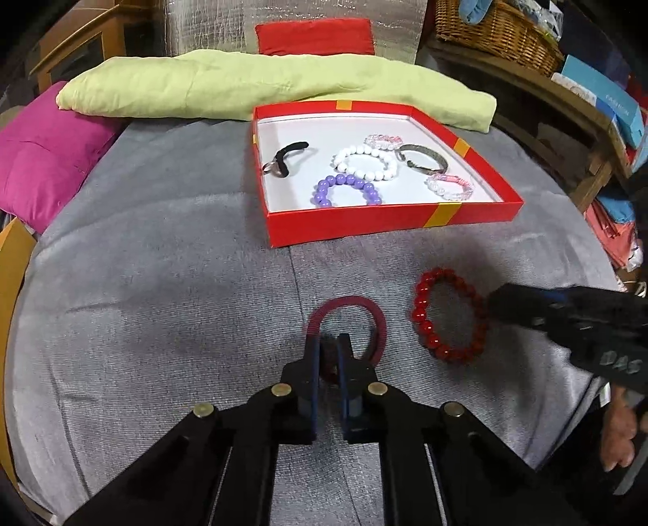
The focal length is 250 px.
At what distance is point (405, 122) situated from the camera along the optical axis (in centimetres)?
33.9

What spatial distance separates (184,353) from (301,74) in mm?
422

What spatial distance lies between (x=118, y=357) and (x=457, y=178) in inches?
13.88

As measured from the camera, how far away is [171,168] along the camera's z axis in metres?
0.239

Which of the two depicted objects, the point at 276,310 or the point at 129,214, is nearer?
the point at 276,310

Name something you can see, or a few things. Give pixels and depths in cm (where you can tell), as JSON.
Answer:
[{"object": "wicker basket", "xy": [498, 36]}, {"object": "pink cushion", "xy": [44, 153]}, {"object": "dark red bangle", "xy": [348, 309]}, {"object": "red bead bracelet", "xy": [450, 316]}, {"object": "green cushion", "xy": [259, 84], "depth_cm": 28.6}, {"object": "red cushion", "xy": [316, 36]}]

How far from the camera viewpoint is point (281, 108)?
0.302 metres

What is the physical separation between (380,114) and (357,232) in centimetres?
29.2

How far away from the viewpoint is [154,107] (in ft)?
0.814

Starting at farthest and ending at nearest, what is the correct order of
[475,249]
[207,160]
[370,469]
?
1. [207,160]
2. [475,249]
3. [370,469]

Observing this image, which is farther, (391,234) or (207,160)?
(207,160)

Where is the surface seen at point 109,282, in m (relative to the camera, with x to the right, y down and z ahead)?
(-0.173, 0.004, 0.146)

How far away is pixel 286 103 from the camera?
29.8 centimetres

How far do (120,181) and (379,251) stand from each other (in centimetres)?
33.1

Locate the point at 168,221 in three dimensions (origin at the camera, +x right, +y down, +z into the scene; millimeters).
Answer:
(-138, -50, 186)

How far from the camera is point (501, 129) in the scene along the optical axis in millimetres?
653

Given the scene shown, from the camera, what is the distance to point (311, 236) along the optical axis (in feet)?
0.566

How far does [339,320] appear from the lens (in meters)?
0.145
